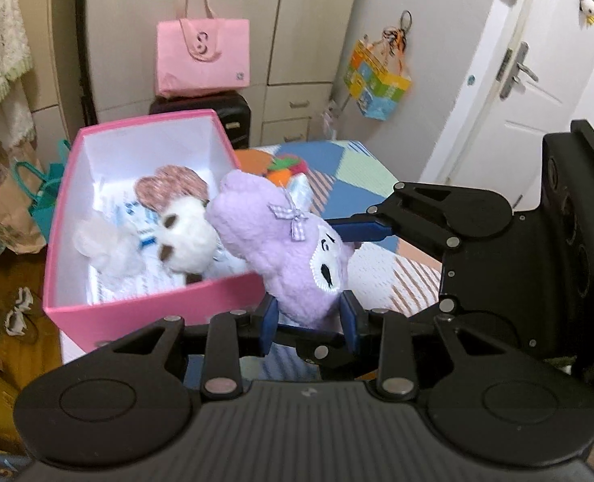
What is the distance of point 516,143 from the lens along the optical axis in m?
0.980

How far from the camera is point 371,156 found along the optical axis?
0.601 metres

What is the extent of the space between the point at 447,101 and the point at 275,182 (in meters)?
0.705

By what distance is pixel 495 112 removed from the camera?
80.4 cm

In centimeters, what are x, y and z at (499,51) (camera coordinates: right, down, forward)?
(62.3, -58.2, 63.4)

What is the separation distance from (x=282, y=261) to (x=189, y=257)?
0.188 m

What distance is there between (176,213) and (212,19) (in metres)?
0.860

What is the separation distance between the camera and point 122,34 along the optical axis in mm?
699

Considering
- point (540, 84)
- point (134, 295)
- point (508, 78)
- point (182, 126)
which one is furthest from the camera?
point (540, 84)

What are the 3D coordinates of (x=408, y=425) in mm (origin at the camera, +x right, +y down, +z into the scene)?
(20, 35, 46)

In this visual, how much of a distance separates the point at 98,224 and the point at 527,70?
1146mm

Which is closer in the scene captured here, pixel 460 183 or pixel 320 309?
pixel 320 309

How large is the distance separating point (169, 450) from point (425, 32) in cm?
111.6

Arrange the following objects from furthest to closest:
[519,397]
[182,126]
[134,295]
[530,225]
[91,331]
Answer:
1. [182,126]
2. [134,295]
3. [91,331]
4. [530,225]
5. [519,397]

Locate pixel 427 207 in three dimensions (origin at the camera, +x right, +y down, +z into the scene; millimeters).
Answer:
(81, -20, 174)

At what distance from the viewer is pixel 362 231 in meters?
0.196

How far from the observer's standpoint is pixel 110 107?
86.8 cm

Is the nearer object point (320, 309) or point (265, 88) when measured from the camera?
point (320, 309)

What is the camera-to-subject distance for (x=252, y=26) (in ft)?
2.982

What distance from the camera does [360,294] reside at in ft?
1.201

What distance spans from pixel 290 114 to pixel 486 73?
882 millimetres

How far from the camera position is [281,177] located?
1.433ft

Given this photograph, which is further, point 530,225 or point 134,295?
point 134,295
